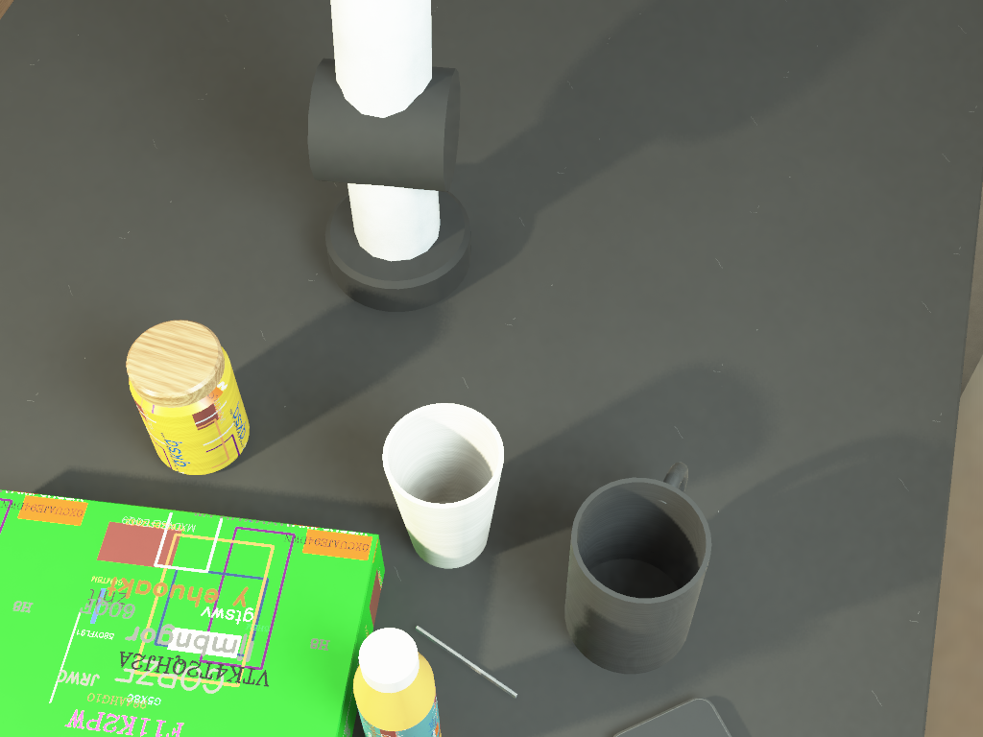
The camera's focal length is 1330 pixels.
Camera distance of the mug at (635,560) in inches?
I'd say 33.0 in.
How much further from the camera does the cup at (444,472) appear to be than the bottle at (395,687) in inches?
About 6.7 in further away.
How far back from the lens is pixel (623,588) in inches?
32.6 in.
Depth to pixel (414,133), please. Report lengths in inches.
About 32.6 in from the camera.
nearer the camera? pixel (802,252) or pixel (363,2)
Going with pixel (363,2).
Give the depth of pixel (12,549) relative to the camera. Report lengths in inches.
It's roughly 31.3 in from the lens.
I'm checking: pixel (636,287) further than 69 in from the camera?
Nope
